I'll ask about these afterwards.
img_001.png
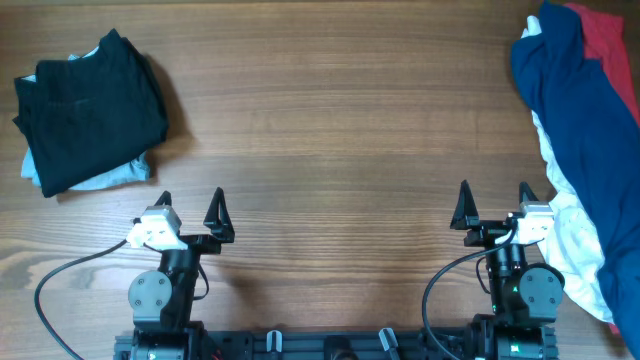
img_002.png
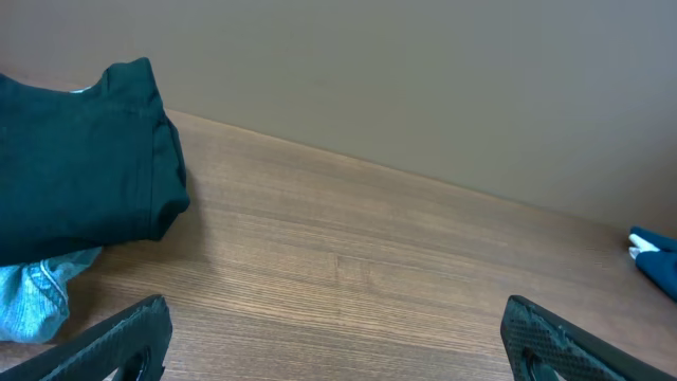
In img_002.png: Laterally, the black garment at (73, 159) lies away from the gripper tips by 20.4 centimetres to the left.
